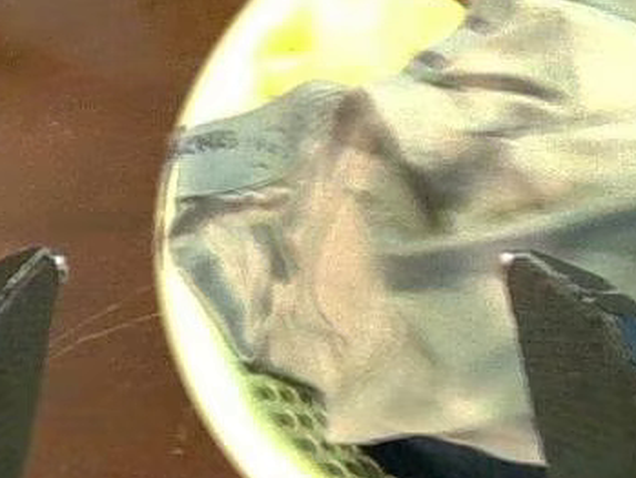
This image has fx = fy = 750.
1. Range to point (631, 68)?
I'd estimate 19.6 centimetres.
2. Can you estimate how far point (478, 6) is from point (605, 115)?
Close to 6.6 centimetres.
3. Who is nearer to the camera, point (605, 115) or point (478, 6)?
I'd say point (605, 115).
